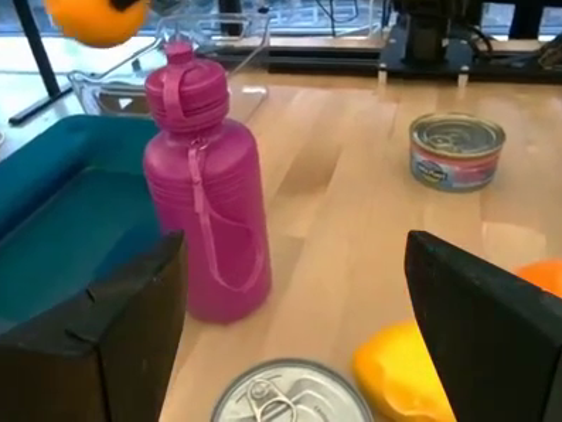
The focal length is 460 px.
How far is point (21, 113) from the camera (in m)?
2.917
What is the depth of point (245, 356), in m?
0.307
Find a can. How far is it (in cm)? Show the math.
Position in the image: (288, 391)
Edge pixels: (227, 390), (356, 390)
Size in the image = 356 − 227 = 129 px
Physical size ≈ 7.2 cm
Depth = focal length × physical size / size in the image = 460 × 7.2 / 129 = 25.7 cm
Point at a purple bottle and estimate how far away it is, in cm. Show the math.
Position in the image: (203, 166)
Edge pixels: (151, 188), (259, 175)
Size in the image = √((259 − 151)² + (188 − 175)²) = 109 px
Physical size ≈ 6.7 cm
Depth = focal length × physical size / size in the image = 460 × 6.7 / 109 = 28.3 cm
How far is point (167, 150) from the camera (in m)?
0.273
